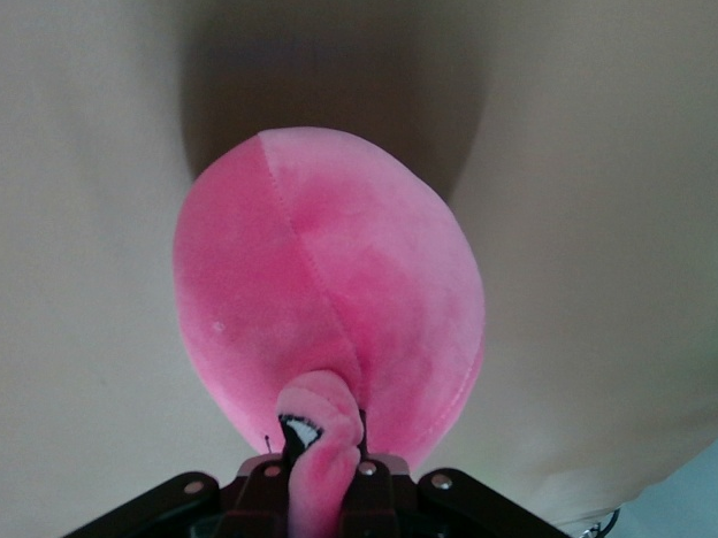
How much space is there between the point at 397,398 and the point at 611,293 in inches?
12.48

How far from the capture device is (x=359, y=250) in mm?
162

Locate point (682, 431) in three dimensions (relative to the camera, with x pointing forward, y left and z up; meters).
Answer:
(0.712, -0.524, -0.264)

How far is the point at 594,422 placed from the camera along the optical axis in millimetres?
604

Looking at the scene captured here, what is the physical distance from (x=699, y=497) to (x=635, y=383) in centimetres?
50.9

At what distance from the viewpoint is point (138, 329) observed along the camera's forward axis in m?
0.303

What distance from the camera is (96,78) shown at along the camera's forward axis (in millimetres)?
193

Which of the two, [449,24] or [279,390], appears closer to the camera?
[279,390]

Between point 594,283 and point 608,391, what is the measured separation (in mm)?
240

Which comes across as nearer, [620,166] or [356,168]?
[356,168]

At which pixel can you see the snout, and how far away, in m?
[299,431], 0.126 m

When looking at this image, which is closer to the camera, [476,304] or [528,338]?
[476,304]

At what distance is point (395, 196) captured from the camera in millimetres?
174

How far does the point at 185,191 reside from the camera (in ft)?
0.788

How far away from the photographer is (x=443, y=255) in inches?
6.82

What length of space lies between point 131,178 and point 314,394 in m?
0.164

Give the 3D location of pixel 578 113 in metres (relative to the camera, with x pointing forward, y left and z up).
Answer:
(0.258, -0.128, 0.091)

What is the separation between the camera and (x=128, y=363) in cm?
32.5
